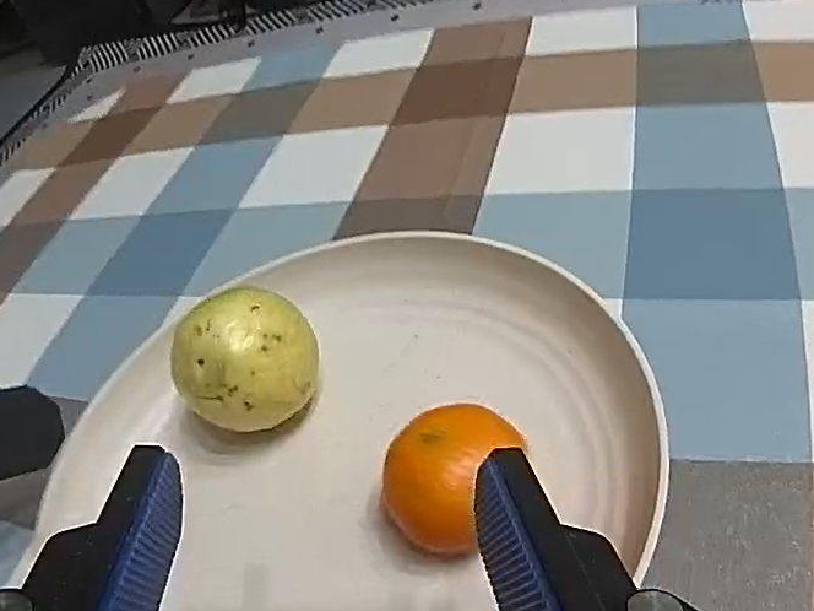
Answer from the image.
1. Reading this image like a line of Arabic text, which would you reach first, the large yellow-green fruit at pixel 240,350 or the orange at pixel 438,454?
the orange
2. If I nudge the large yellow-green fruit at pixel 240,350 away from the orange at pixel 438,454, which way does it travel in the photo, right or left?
left
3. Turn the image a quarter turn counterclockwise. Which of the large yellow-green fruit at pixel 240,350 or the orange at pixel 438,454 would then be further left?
the large yellow-green fruit
